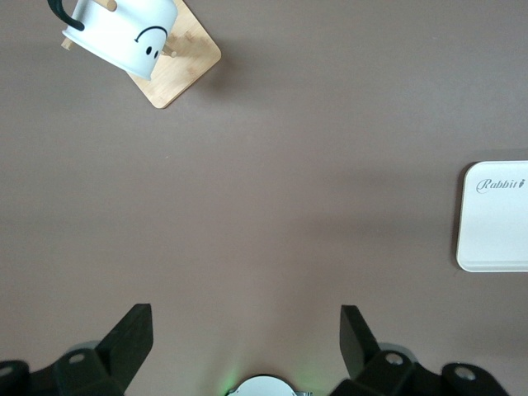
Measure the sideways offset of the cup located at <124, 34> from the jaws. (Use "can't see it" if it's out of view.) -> Maybe 5.2 in left.
